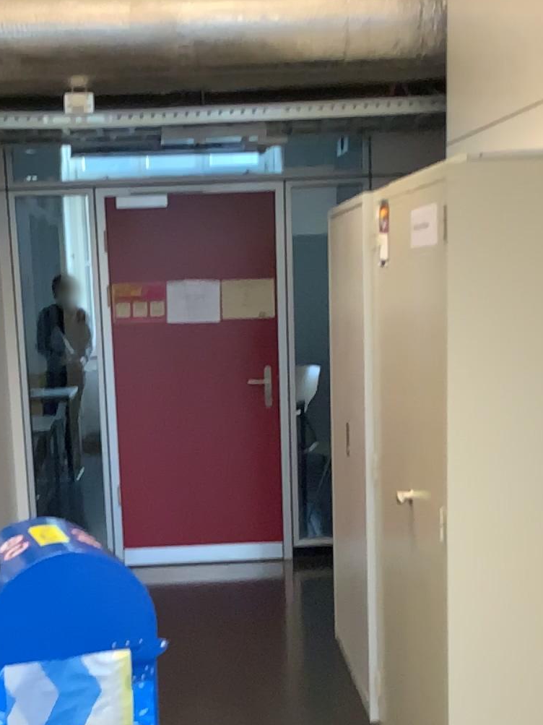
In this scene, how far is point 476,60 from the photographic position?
4.48m

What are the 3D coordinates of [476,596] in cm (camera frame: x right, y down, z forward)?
(55, 63, 307)

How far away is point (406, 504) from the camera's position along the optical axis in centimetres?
373

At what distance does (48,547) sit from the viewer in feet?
7.78

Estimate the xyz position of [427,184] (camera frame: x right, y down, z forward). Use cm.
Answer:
(47, -53, 354)

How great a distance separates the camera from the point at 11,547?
2483 mm

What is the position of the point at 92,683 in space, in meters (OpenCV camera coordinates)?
(-0.38, 0.68, 2.37)

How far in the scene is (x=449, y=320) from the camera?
2975 millimetres

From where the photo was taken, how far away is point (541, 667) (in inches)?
123

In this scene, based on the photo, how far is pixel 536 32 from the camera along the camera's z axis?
12.4ft

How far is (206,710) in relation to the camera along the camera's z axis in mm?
4149

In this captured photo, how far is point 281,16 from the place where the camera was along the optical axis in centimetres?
508
